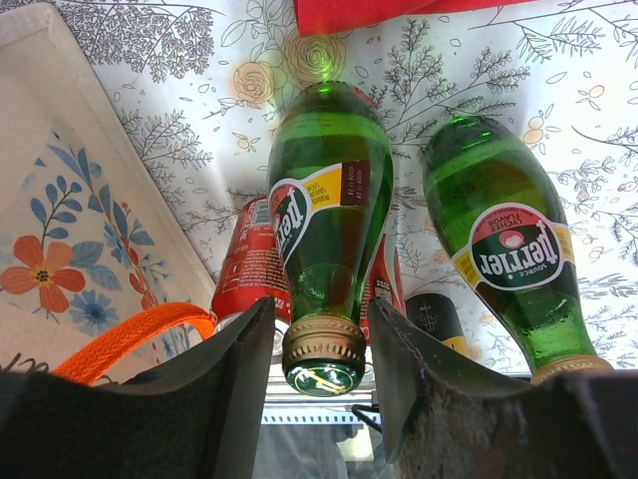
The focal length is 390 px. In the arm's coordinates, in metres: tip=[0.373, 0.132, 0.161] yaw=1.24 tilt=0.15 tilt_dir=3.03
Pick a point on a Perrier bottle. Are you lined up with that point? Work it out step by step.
Perrier bottle: pixel (331, 175)
Where the gripper would land: (320, 292)
Gap right in the picture ≈ 0.002 m
Gap up in the picture ≈ 0.024 m
Picture right, in the arm's axes = (cos(yaw), sin(yaw)) = (cos(1.24), sin(1.24)) = (0.325, 0.946)
Picture up, in the arm's axes = (-sin(yaw), cos(yaw)) = (-0.946, 0.325)
Move = gap right × picture right + gap up × picture up = 0.002 × (0.325, 0.946) + 0.024 × (-0.946, 0.325) = (-0.022, 0.010) m
Goal = tip + move = (0.373, 0.132) + (-0.022, 0.010) = (0.351, 0.142) m
Distance to move = √((-0.022)² + 0.010²) = 0.024 m
Lined up (within 0.02 m)? 0.024 ≥ 0.02, so no
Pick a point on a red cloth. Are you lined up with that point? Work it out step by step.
Red cloth: pixel (320, 17)
Where the gripper would land: (320, 292)
Gap right in the picture ≈ -0.005 m
Gap up in the picture ≈ 0.066 m
Picture right, in the arm's axes = (cos(yaw), sin(yaw)) = (cos(1.24), sin(1.24)) = (0.325, 0.946)
Picture up, in the arm's axes = (-sin(yaw), cos(yaw)) = (-0.946, 0.325)
Move = gap right × picture right + gap up × picture up = -0.005 × (0.325, 0.946) + 0.066 × (-0.946, 0.325) = (-0.064, 0.017) m
Goal = tip + move = (0.373, 0.132) + (-0.064, 0.017) = (0.309, 0.149) m
Distance to move = √((-0.064)² + 0.017²) = 0.066 m
Lined up (within 0.02 m)? 0.066 ≥ 0.02, so no
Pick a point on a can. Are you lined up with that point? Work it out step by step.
Can: pixel (251, 274)
Where the gripper would land: (320, 292)
Gap right in the picture ≈ -0.045 m
Gap up in the picture ≈ -0.057 m (as if seen from straight overhead; perspective puts the point's pixel above the landing spot)
Picture right, in the arm's axes = (cos(yaw), sin(yaw)) = (cos(1.24), sin(1.24)) = (0.325, 0.946)
Picture up, in the arm's axes = (-sin(yaw), cos(yaw)) = (-0.946, 0.325)
Move = gap right × picture right + gap up × picture up = -0.045 × (0.325, 0.946) + (-0.057) × (-0.946, 0.325) = (0.039, -0.061) m
Goal = tip + move = (0.373, 0.132) + (0.039, -0.061) = (0.412, 0.071) m
Distance to move = √(0.039² + (-0.061)²) = 0.072 m
Lined up (within 0.02 m)? 0.072 ≥ 0.02, so no
